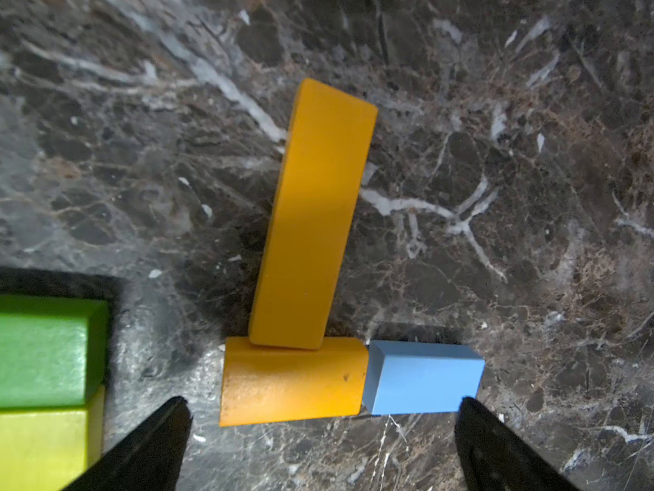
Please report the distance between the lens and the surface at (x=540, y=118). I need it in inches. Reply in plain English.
The surface at (x=540, y=118) has a depth from the camera of 5.7 inches.
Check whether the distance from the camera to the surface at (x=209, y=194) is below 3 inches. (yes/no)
No.
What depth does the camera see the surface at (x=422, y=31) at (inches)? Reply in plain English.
The depth at the surface at (x=422, y=31) is 4.6 inches.
